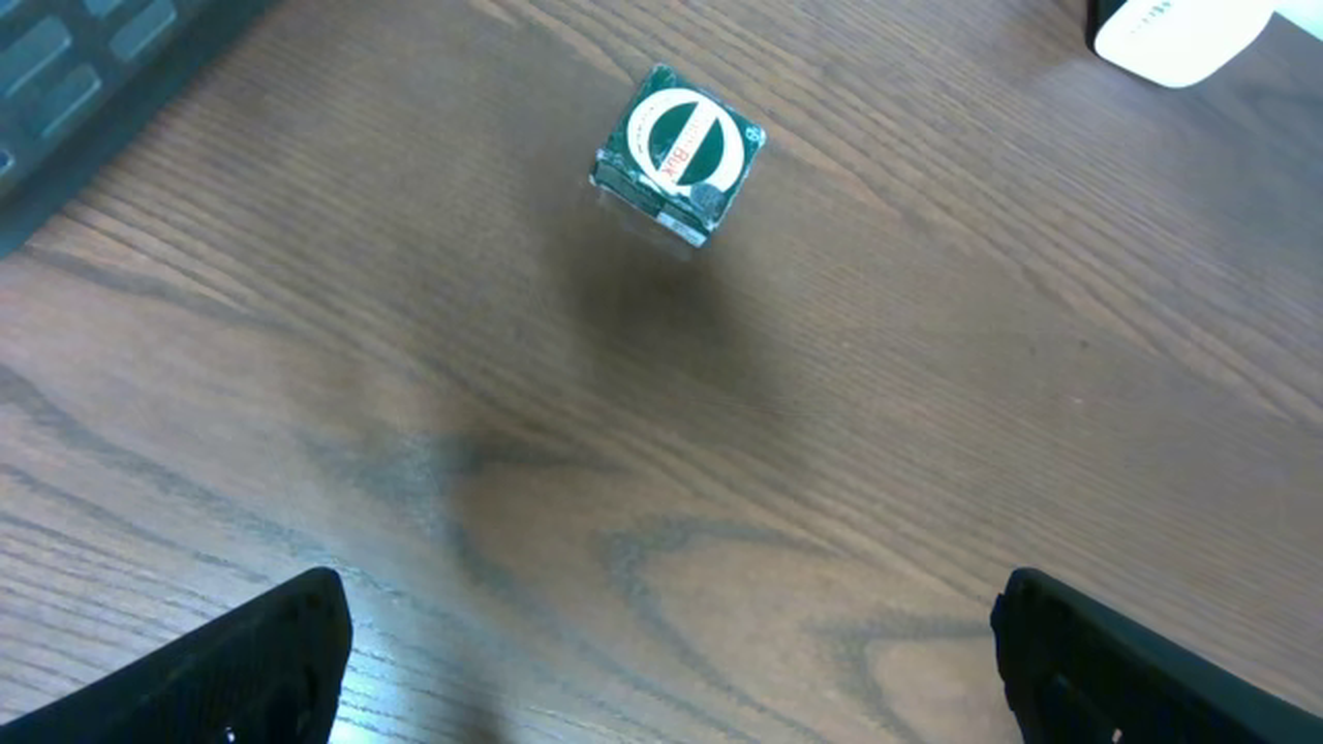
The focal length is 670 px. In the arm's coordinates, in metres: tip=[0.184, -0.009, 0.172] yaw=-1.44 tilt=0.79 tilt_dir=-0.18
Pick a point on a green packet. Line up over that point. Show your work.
Green packet: at (683, 145)
Going straight down, the gripper lands at: (524, 582)
Error right in the image ≈ 0.055 m
Error up in the image ≈ 0.191 m
Image right, in the arm's axes = (cos(yaw), sin(yaw)) = (cos(-1.44), sin(-1.44)) = (0.130, -0.991)
Image up, in the arm's axes = (-sin(yaw), cos(yaw)) = (0.991, 0.130)
Move = error right × image right + error up × image up = 0.055 × (0.130, -0.991) + 0.191 × (0.991, 0.130) = (0.196, -0.030) m
Goal = tip + move = (0.184, -0.009) + (0.196, -0.030) = (0.380, -0.039) m
Distance to move = √(0.196² + (-0.030)²) = 0.198 m
Lined up to begin with (within 0.02 m)? 0.198 ≥ 0.02, so no
